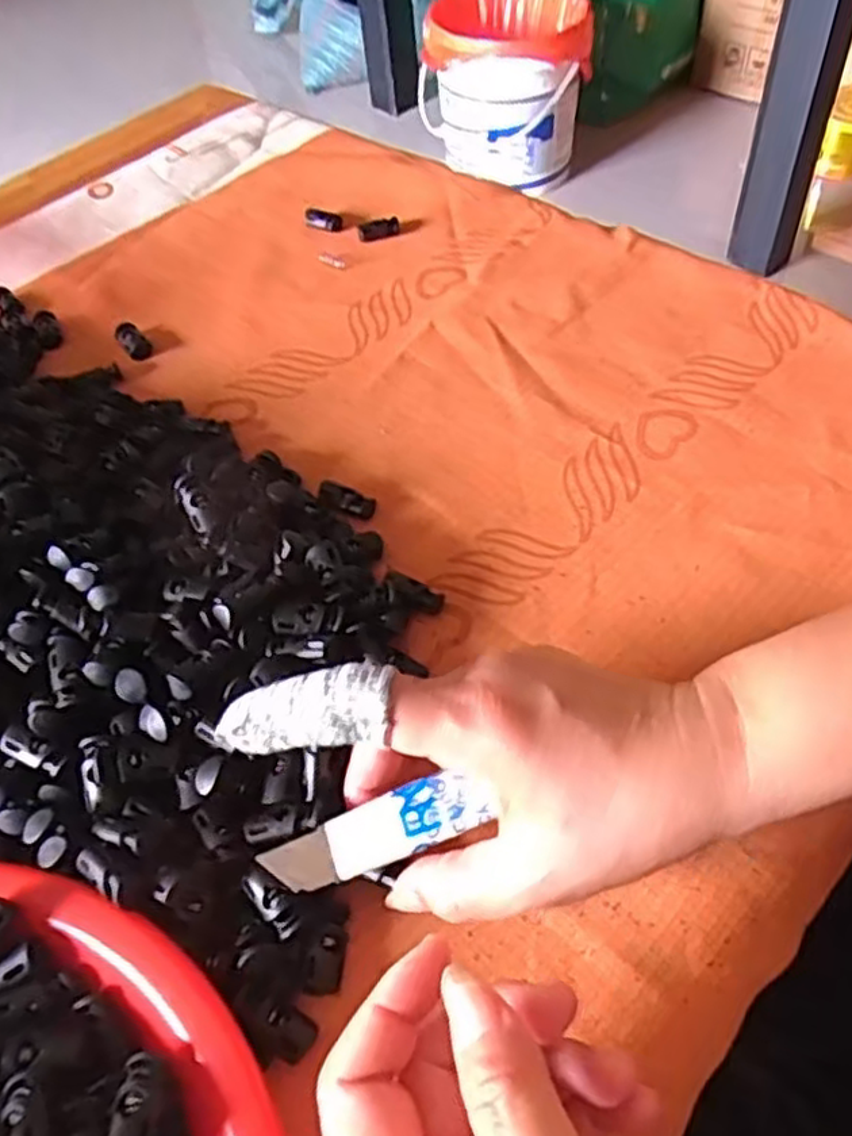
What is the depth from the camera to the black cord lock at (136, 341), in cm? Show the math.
Edges: (119, 324), (149, 358)
True span across the view ≈ 2.7 cm
Span in pixels = √((149 − 119)² + (358 − 324)²) = 45 px
Focal length ≈ 830 px
Depth = focal length × true span / span in pixels = 830 × 2.7 / 45 = 49.8 cm
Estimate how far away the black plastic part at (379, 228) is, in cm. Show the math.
Edges: (357, 233), (400, 224)
True span across the view ≈ 2.8 cm
Span in pixels = √((400 − 357)² + (233 − 224)²) = 44 px
Depth = focal length × true span / span in pixels = 830 × 2.8 / 44 = 52.8 cm
